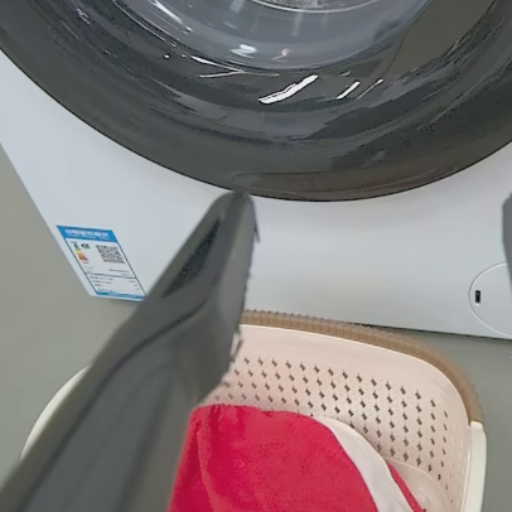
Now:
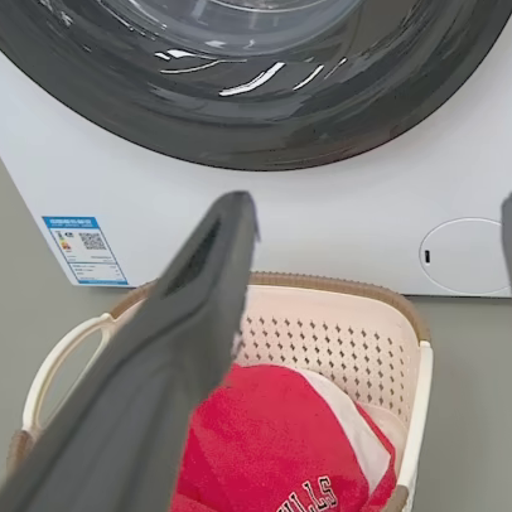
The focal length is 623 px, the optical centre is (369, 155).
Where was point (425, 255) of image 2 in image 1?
[475, 295]
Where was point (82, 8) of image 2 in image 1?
[98, 4]
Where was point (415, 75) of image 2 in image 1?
[480, 102]
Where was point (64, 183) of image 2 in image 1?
[79, 194]
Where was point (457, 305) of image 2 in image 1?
[504, 347]
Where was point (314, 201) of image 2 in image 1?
[352, 229]
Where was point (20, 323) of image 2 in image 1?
[34, 332]
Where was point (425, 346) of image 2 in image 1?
[477, 427]
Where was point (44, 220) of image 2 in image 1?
[60, 229]
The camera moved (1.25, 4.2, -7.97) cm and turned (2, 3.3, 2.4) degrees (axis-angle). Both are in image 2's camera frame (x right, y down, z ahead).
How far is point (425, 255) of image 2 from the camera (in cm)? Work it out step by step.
Match in image 1: (475, 295)
Lens distortion: small
Without the rotation = (475, 295) rotated by (-2, -3.3, -2.4) degrees = (445, 313)
Disparity in y = 313 - 255 = 58 px
Pixels from centre = 313 - 155 = 158 px
Depth = (focal length × move down - pixels from centre × move ahead) / disparity = (623 × 4.2 - 158 × (-7.97)) / 58 = (2616.6 - (-1259.26)) / 58 = 3875.86 / 58 = 66.8 cm
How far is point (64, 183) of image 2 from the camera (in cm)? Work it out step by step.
Match in image 1: (79, 194)
Lens distortion: small
Without the rotation = (79, 194) rotated by (-2, -3.3, -2.4) degrees = (36, 231)
Disparity in y = 231 - 183 = 48 px
Pixels from centre = 231 - 155 = 76 px
Depth = (focal length × move down - pixels from centre × move ahead) / disparity = (623 × 4.2 - 76 × (-7.97)) / 48 = (2616.6 - (-605.72)) / 48 = 3222.32 / 48 = 67.1 cm
